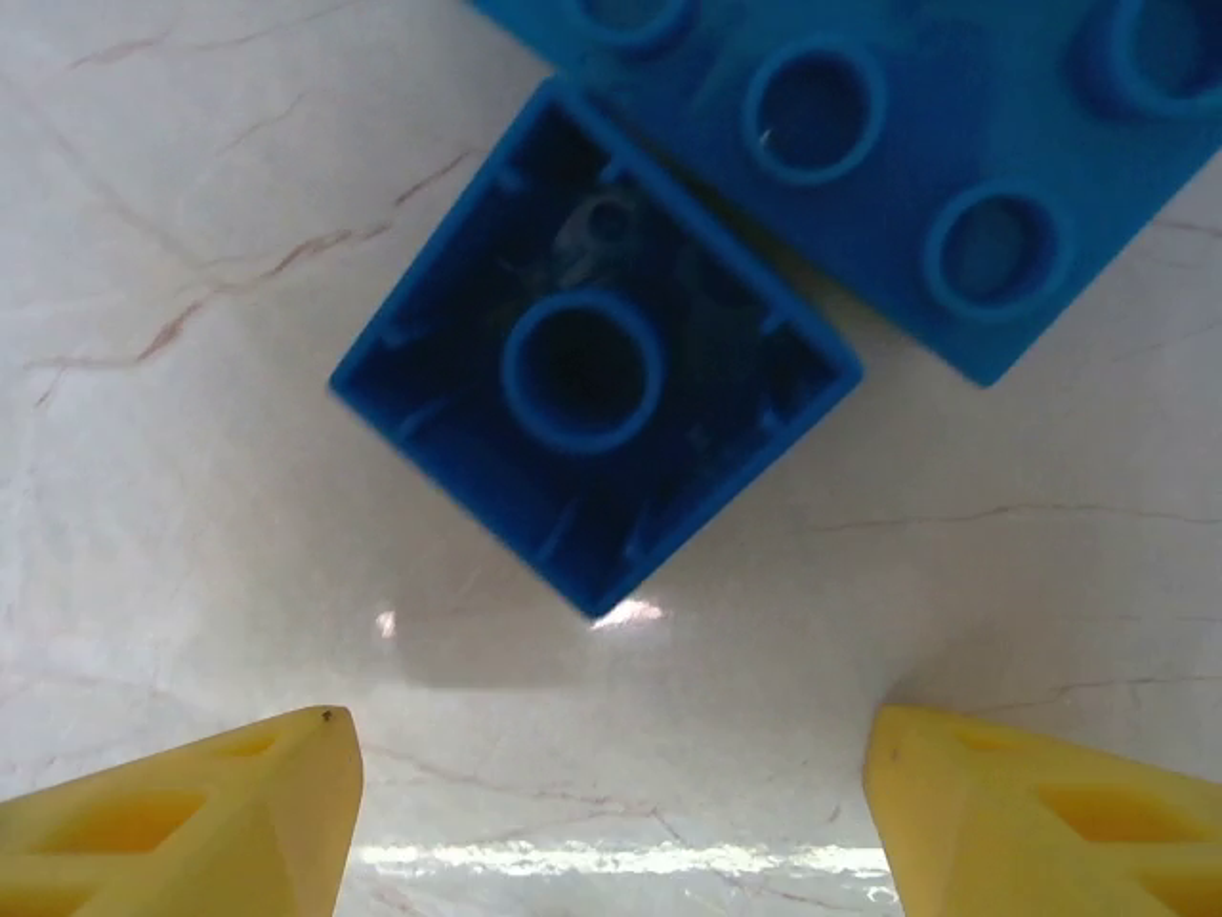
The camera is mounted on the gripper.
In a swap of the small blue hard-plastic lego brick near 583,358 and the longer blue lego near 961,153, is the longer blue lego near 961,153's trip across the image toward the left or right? left
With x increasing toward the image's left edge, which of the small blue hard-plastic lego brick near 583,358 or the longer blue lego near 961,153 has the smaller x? the longer blue lego
